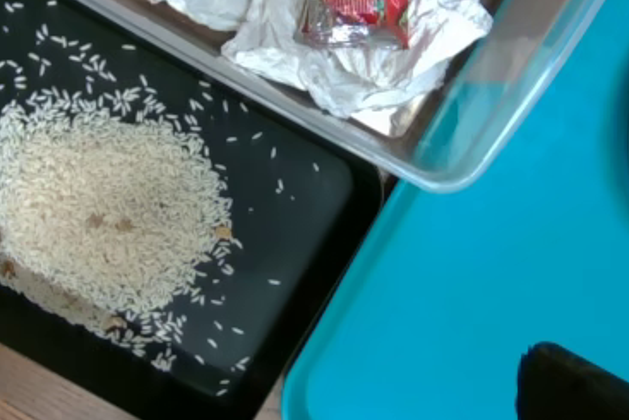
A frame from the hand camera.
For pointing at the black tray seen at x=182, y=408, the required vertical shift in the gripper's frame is down.
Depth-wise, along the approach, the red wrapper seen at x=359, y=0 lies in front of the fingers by 0.194 meters.
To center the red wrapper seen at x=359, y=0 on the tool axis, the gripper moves 0.048 meters to the right and 0.028 meters up.
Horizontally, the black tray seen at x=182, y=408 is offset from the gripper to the left.
